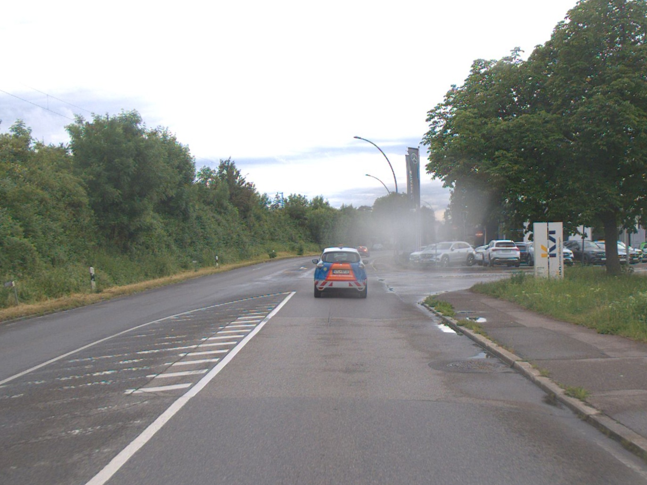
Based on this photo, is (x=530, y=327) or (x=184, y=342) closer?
(x=184, y=342)

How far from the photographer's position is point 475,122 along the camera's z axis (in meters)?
27.2

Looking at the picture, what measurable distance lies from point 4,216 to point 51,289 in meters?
3.68

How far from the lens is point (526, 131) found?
82.9 ft

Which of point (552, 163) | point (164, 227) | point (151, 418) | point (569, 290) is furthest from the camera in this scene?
point (164, 227)

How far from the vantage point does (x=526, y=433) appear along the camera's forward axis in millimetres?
6233

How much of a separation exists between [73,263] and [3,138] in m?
8.68

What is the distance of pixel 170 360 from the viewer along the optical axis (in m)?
10.5

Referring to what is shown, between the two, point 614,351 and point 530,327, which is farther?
point 530,327

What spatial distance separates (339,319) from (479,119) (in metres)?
12.9

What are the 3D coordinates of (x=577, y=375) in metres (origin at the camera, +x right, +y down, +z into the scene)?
(2.94, 1.47, 8.69)

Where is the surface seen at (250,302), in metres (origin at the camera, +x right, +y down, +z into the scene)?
(-2.08, 1.62, 21.81)

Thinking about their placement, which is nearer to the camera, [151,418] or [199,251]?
[151,418]

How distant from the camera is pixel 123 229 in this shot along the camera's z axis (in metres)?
42.8

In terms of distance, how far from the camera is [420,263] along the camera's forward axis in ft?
168

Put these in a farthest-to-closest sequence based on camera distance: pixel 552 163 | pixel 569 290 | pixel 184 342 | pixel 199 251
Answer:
pixel 199 251 > pixel 552 163 > pixel 569 290 > pixel 184 342

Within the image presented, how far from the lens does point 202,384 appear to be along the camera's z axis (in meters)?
8.66

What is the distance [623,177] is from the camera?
991 inches

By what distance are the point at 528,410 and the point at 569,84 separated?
799 inches

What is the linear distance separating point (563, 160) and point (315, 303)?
10.4m

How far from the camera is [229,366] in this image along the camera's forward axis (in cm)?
1005

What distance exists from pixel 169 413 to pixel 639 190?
72.5ft

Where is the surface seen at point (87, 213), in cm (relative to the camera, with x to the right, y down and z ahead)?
(-1185, -141, 3875)
